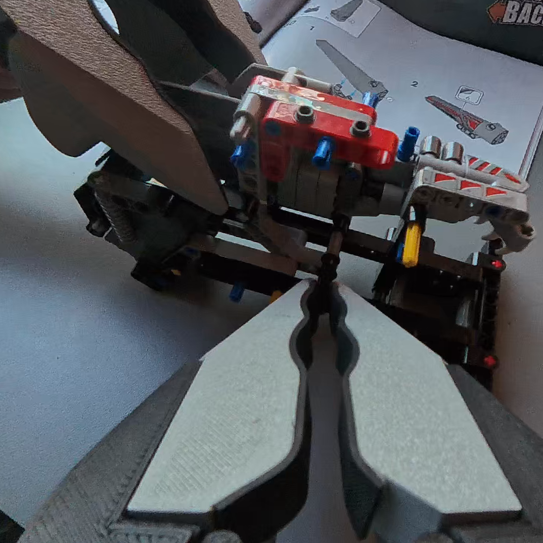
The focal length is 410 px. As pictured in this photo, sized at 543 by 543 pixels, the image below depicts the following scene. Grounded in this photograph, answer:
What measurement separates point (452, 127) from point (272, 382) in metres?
0.230

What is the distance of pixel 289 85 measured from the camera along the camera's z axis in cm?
13.1

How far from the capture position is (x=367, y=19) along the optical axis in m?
0.308

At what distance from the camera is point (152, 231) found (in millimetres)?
167

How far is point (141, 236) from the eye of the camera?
17.2 cm

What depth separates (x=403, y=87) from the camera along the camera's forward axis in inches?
10.90

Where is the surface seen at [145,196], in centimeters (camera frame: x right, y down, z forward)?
(-4.1, -2.4, 15.2)

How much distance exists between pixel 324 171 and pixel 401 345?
0.062m

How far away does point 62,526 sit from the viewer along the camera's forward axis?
0.062 metres

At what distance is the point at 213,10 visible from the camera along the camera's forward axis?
149 mm

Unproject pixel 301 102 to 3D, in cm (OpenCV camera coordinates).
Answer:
(1.0, -4.8, 12.6)

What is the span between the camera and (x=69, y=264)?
0.707 ft

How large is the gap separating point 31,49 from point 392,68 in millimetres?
237

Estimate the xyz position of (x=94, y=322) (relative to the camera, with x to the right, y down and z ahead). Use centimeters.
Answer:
(-7.8, 2.5, 19.6)

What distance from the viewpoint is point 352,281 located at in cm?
19.8
